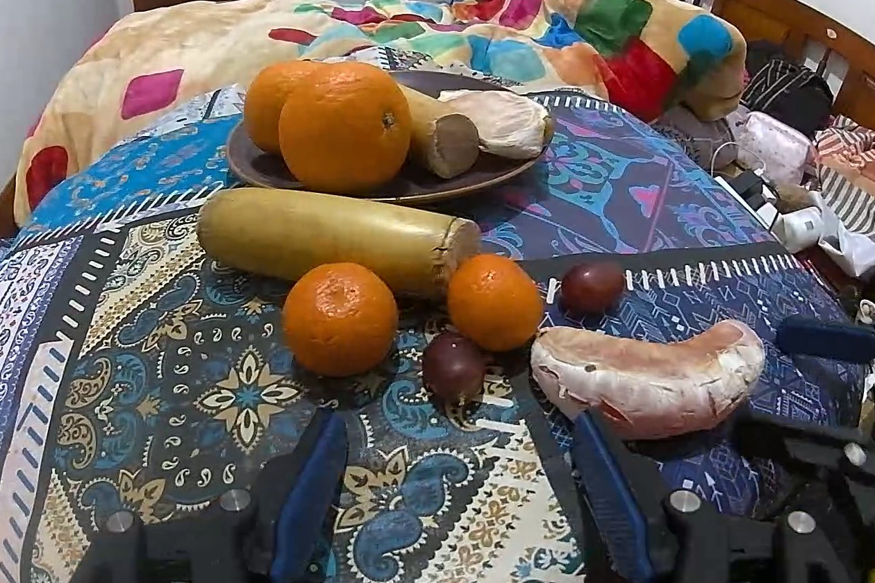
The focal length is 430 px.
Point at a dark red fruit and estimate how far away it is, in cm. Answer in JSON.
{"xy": [593, 286], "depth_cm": 15.7}
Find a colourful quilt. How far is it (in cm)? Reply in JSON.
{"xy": [643, 51], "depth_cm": 56.2}
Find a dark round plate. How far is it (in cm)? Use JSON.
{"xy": [253, 161], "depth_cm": 20.7}
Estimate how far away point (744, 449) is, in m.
0.121
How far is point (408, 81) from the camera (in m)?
0.297
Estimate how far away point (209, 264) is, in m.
0.169
